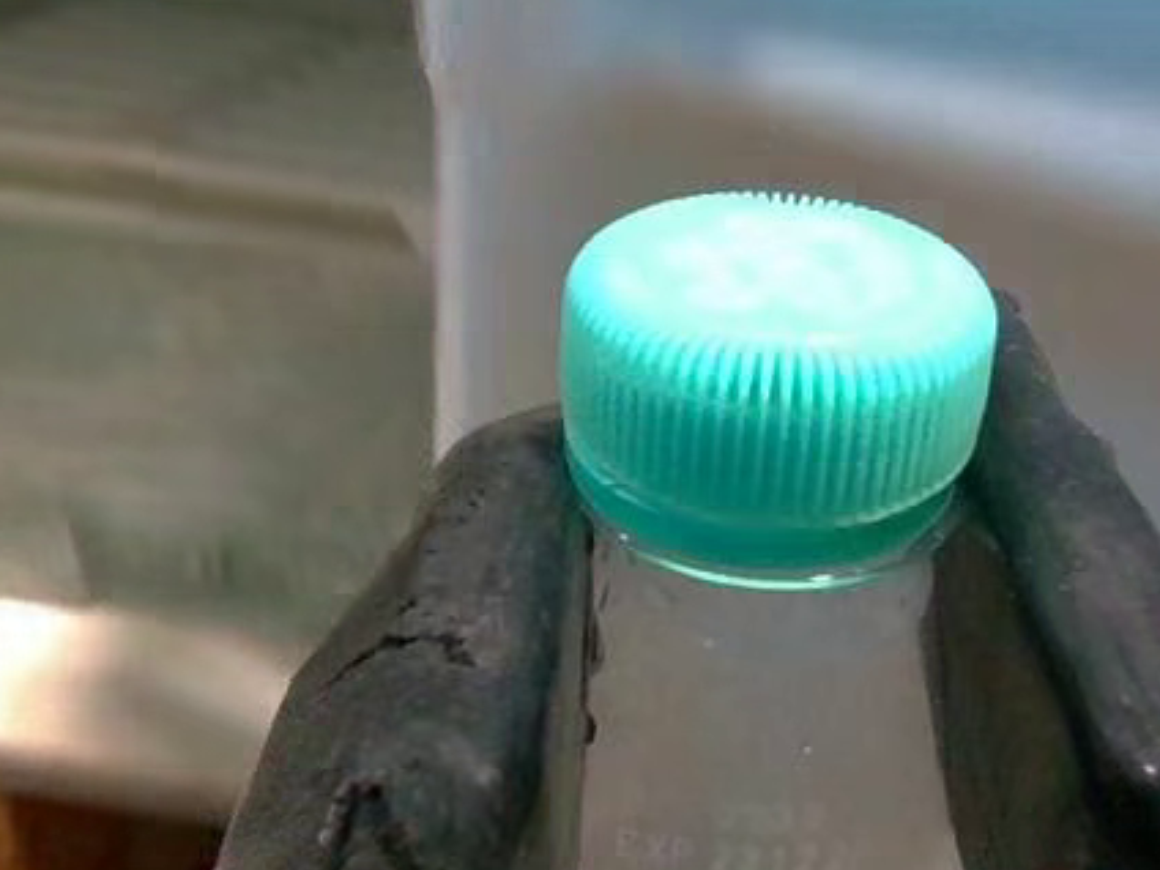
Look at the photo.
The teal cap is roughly 2.9 centimeters across.
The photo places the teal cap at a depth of 6.9 centimeters.
